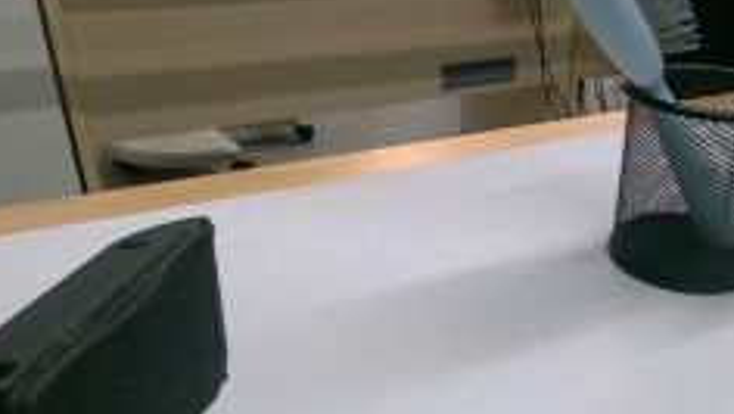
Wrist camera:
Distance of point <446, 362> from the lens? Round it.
Approx. 29 centimeters
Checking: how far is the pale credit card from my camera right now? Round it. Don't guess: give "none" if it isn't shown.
none
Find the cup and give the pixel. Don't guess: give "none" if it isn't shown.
<704, 182>
